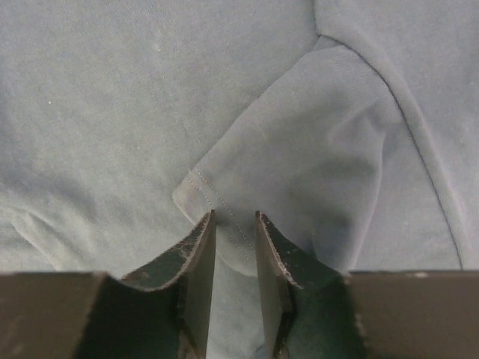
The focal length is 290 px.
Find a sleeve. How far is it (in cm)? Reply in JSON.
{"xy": [298, 160], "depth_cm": 14.7}
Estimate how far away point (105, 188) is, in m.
0.153
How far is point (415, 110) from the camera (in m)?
0.158
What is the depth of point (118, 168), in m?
0.150
